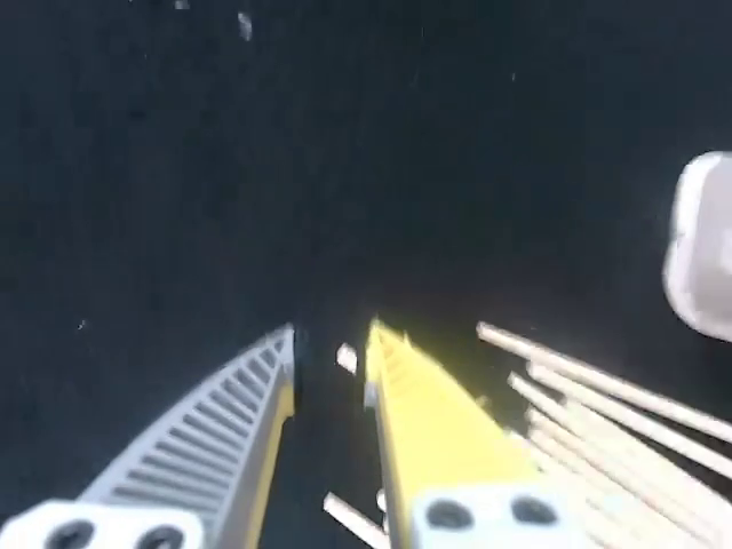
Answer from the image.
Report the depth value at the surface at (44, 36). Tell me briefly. Somewhere near 0.208 m.
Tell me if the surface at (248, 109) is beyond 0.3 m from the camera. Nope.
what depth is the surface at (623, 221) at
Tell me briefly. Estimated at 0.207 m.
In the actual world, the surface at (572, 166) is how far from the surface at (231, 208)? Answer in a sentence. I get 0.137 m.
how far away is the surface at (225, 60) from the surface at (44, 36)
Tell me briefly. Close to 0.073 m.
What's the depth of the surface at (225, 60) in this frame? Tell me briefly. About 0.211 m from the camera.
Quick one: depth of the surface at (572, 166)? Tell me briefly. 0.211 m, roughly.
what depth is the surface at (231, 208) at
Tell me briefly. About 0.198 m from the camera.
